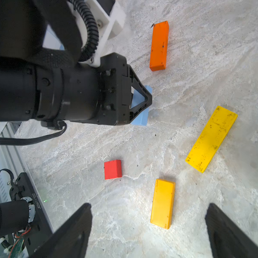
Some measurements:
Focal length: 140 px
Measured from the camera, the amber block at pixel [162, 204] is 0.21 metres away.
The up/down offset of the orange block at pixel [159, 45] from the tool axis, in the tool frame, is 0.10 metres up.
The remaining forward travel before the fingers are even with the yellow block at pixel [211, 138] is 0.12 metres.
